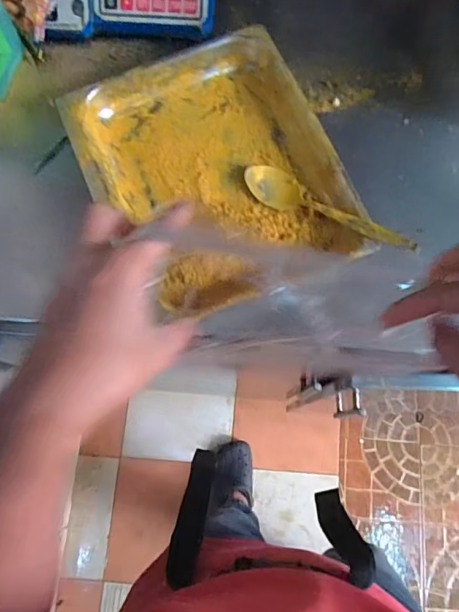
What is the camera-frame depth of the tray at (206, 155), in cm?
46.3
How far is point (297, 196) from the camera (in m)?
0.441
